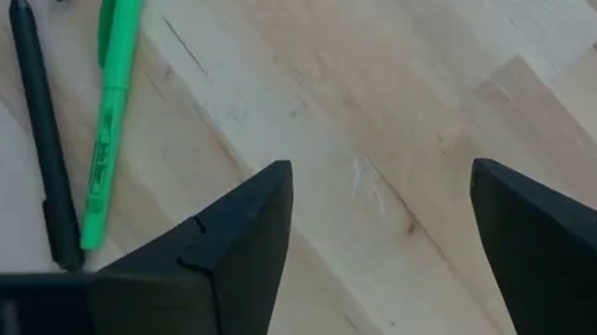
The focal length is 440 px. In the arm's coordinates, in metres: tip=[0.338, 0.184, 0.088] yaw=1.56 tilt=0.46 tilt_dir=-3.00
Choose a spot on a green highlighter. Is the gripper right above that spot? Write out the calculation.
Green highlighter: at (115, 97)
Spot straight below the gripper: (390, 170)
Gap right in the picture ≈ -0.131 m
Gap up in the picture ≈ 0.035 m
Picture right, in the arm's axes = (cos(yaw), sin(yaw)) = (cos(1.56), sin(1.56)) = (0.011, 1.000)
Picture up, in the arm's axes = (-sin(yaw), cos(yaw)) = (-1.000, 0.011)
Move = gap right * picture right + gap up * picture up = -0.131 * (0.011, 1.000) + 0.035 * (-1.000, 0.011) = (-0.036, -0.131) m
New position = tip + move = (0.338, 0.184) + (-0.036, -0.131) = (0.302, 0.053) m
Length of the move = sqrt((-0.036)^2 + (-0.131)^2) = 0.136 m
Lined up (within 0.02 m)? 0.136 >= 0.02, so no
